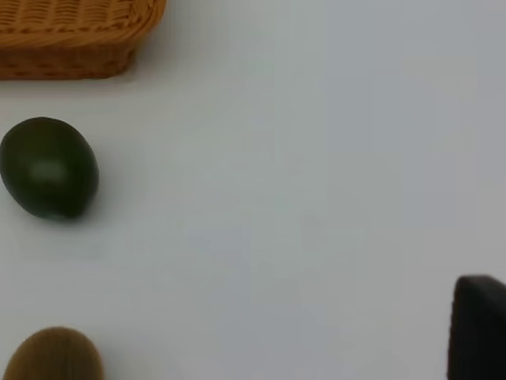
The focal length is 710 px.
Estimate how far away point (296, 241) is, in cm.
44.6
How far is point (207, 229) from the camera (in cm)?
45.5
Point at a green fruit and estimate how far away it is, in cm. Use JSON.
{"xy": [46, 159], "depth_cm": 43.2}
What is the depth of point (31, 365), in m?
0.355
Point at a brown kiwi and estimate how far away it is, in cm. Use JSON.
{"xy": [53, 372], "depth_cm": 35.0}
